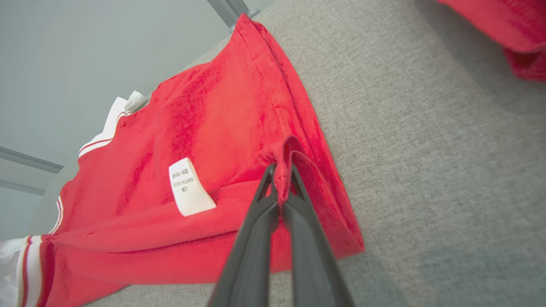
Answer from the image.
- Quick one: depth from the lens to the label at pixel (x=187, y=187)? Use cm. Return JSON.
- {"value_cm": 11.7}
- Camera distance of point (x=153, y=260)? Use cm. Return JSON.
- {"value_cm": 14.7}
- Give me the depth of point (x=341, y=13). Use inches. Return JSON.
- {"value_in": 7.0}
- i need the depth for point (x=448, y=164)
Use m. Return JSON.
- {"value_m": 0.099}
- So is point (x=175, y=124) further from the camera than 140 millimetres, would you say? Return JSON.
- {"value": true}
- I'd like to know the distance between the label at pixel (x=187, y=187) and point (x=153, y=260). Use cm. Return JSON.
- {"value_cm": 7.5}
